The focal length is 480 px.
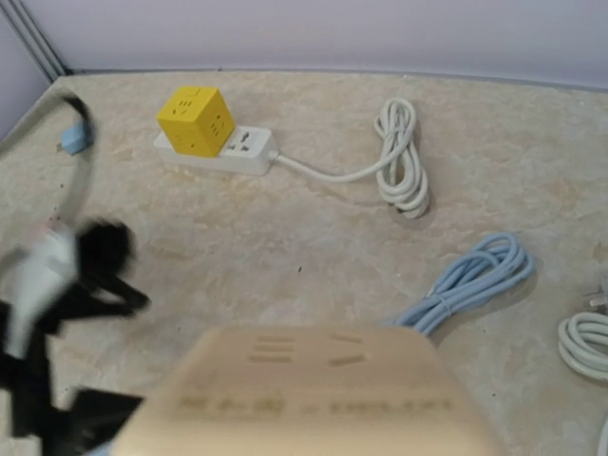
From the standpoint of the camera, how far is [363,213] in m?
0.494

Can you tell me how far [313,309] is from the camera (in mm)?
440

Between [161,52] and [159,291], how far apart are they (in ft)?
1.567

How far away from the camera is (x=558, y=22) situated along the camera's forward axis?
0.499 meters

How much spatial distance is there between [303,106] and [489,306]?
1.167 ft

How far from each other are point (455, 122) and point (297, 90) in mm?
222

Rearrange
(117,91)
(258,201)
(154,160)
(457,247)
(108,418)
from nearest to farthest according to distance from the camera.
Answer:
(108,418)
(457,247)
(258,201)
(154,160)
(117,91)

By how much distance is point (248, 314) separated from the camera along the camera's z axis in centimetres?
45.3

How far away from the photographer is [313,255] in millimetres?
476

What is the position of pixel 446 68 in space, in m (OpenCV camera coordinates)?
(0.197, -0.213, 0.615)

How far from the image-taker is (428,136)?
53.8 cm

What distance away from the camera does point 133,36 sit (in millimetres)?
779

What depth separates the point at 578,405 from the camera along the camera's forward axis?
1.082 ft

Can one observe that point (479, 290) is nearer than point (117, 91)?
Yes

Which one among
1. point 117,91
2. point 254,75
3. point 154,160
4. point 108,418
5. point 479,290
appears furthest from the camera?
point 117,91

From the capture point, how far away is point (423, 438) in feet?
0.190

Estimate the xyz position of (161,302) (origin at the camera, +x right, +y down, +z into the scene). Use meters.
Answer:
(-0.143, 0.077, 0.486)

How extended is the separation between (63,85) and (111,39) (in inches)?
5.75

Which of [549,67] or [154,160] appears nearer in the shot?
[549,67]

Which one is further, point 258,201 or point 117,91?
point 117,91

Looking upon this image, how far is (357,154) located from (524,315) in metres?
0.258

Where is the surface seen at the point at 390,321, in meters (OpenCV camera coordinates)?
(0.079, 0.081, 0.413)

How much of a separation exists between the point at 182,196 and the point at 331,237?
201 millimetres
